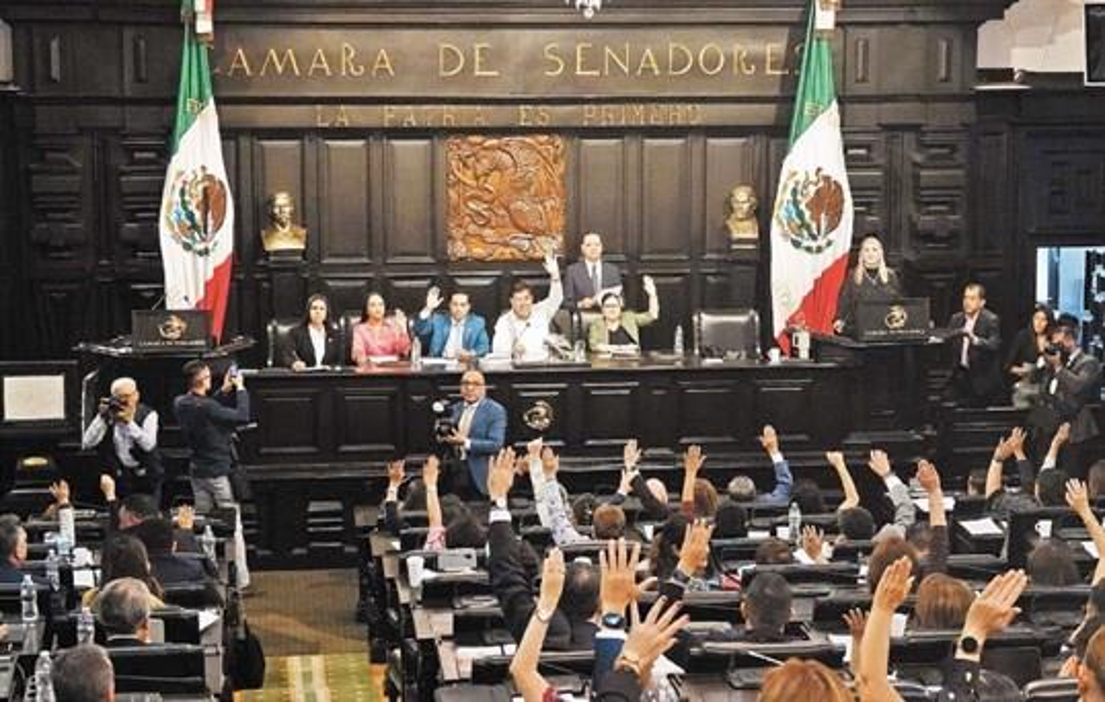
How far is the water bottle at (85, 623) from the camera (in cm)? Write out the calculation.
Edge pixels: (84, 607), (86, 644)
Actual span ≈ 15.6 cm
Apparent span = √((86 − 84)² + (644 − 607)²) = 37 px
Focal length ≈ 1990 px
Distance from the camera = focal length × actual span / apparent span = 1990 × 15.6 / 37 = 839.0 cm
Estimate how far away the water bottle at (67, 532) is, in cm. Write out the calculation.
Edge pixels: (66, 504), (66, 555)
Actual span ≈ 28.6 cm
Apparent span = 555 − 504 = 51 px
Distance from the camera = focal length × actual span / apparent span = 1990 × 28.6 / 51 = 1116.0 cm
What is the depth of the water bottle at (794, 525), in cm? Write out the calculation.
Edge pixels: (794, 502), (794, 542)
Actual span ≈ 23.7 cm
Apparent span = 542 − 502 = 40 px
Distance from the camera = focal length × actual span / apparent span = 1990 × 23.7 / 40 = 1179.1 cm
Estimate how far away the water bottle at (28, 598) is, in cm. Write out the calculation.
Edge pixels: (27, 574), (30, 622)
Actual span ≈ 22.4 cm
Apparent span = √((30 − 27)² + (622 − 574)²) = 48 px
Distance from the camera = focal length × actual span / apparent span = 1990 × 22.4 / 48 = 928.7 cm
